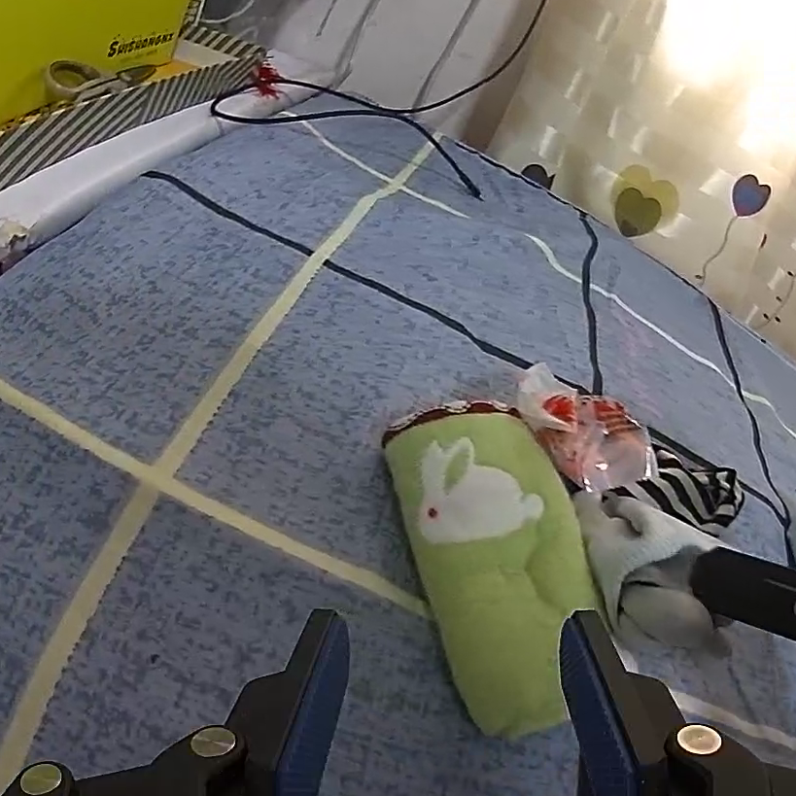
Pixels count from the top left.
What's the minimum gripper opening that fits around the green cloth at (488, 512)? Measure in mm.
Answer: 54 mm
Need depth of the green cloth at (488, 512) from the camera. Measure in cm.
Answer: 19.3 cm
